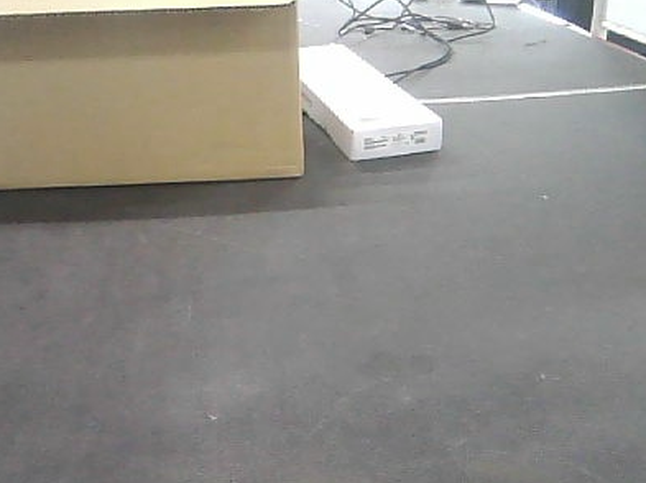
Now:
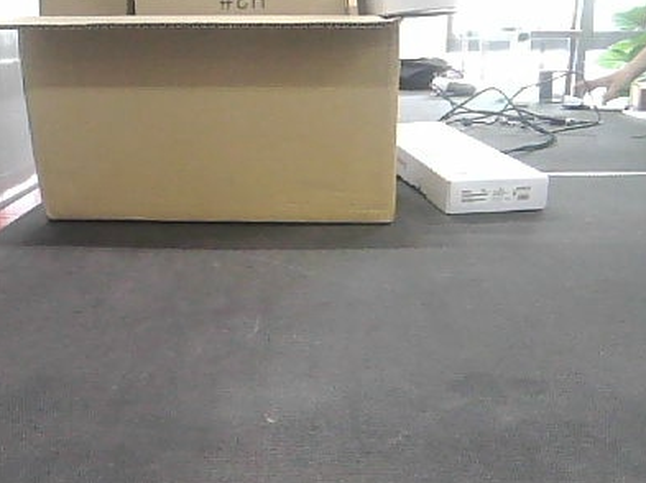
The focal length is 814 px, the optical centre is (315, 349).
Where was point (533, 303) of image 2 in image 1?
[428, 268]
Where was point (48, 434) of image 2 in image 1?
[25, 447]
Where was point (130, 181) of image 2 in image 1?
[48, 151]
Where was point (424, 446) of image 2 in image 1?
[340, 431]
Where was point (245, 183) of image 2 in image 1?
[160, 147]
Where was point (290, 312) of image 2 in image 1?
[217, 294]
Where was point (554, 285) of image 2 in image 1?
[446, 245]
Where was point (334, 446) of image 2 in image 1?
[267, 438]
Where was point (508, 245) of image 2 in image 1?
[407, 199]
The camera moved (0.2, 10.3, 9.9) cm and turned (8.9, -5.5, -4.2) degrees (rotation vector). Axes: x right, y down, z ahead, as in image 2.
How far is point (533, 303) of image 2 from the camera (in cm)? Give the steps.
Same point in image 1: (428, 268)
Lens distortion: small
Corrected for the turn = (428, 268) rotated by (-8.9, 5.5, 4.2) degrees = (510, 406)
Disparity in y = 406 - 303 = 103 px
Pixels from centre = 406 - 349 = 57 px
Depth = (focal length × move down - pixels from centre × move ahead) / disparity = (814 × 10.3 - 57 × 9.9) / 103 = (8384.2 - 564.3) / 103 = 7819.9 / 103 = 75.9 cm
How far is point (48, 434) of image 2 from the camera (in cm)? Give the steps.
Same point in image 1: (25, 447)
Lens distortion: small
Corrected for the turn = (25, 447) rotated by (-8.9, 5.5, 4.2) degrees = (93, 555)
Disparity in y = 555 - 434 = 121 px
Pixels from centre = 555 - 349 = 206 px
Depth = (focal length × move down - pixels from centre × move ahead) / disparity = (814 × 10.3 - 206 × 9.9) / 121 = (8384.2 - 2039.4) / 121 = 6344.8 / 121 = 52.4 cm
